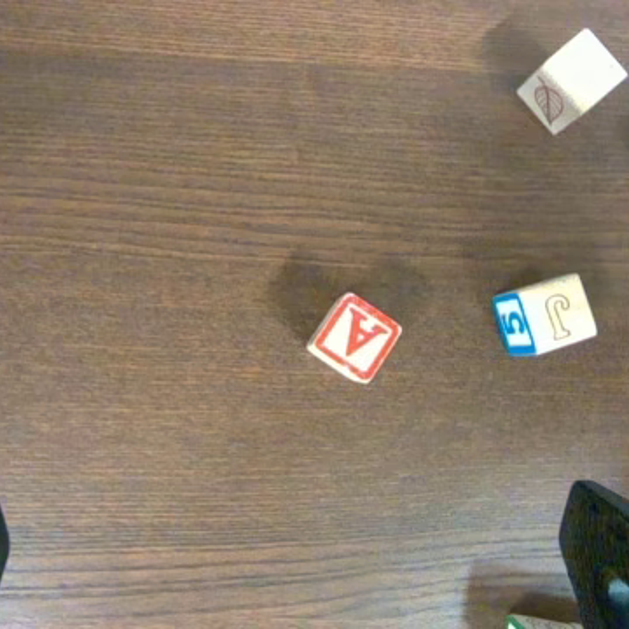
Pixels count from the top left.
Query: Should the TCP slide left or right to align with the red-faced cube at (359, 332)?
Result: Right.
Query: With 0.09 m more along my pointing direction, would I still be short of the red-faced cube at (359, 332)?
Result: Yes.
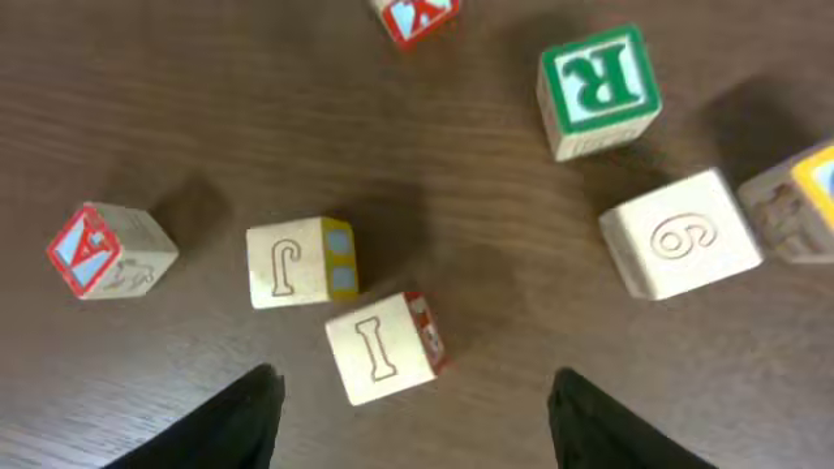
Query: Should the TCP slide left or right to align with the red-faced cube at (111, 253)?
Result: Left.
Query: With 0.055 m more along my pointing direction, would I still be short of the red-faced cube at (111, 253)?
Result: Yes.
